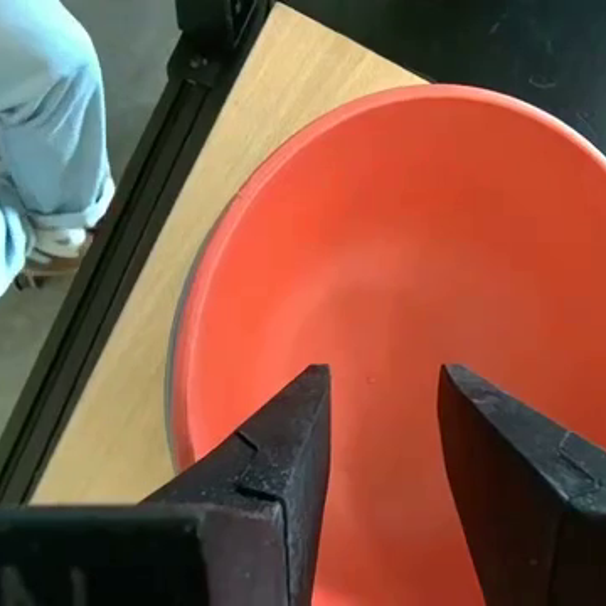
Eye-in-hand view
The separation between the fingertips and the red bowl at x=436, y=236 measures 8 cm.
